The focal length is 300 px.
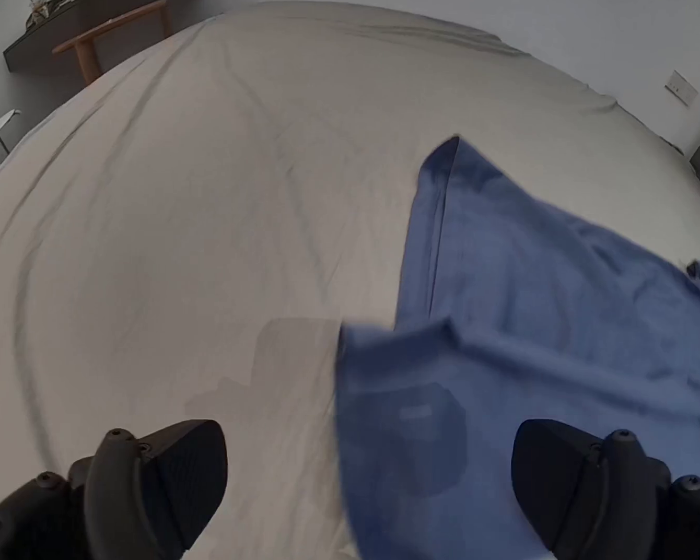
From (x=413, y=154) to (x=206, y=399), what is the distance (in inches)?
11.32

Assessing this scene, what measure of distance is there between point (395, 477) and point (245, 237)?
194 mm

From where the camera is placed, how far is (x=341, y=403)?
0.165 meters

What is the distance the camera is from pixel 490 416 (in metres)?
0.165

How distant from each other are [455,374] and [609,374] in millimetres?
155

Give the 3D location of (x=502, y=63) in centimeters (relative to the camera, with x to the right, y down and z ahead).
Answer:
(38.7, -56.5, 56.8)

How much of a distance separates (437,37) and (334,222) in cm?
74.7

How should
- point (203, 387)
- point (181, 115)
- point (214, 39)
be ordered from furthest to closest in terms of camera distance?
1. point (214, 39)
2. point (181, 115)
3. point (203, 387)

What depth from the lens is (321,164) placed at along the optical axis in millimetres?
268

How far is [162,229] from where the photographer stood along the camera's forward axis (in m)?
0.217

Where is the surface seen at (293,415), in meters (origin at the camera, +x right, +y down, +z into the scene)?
(-0.033, 0.078, 0.159)

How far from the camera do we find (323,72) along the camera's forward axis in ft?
1.282

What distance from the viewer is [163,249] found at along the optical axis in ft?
0.678

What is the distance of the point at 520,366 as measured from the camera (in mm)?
183

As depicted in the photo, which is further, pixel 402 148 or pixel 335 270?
pixel 402 148

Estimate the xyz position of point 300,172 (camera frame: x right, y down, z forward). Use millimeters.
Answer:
(-46, -99, 260)

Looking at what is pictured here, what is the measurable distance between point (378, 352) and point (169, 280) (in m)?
0.158

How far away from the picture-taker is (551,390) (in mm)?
175

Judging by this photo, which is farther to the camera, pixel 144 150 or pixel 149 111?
pixel 149 111

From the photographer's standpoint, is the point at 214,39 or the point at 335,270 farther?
the point at 214,39

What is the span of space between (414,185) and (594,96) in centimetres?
99.2

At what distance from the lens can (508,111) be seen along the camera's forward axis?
0.396 m

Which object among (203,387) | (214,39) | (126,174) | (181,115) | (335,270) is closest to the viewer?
(203,387)
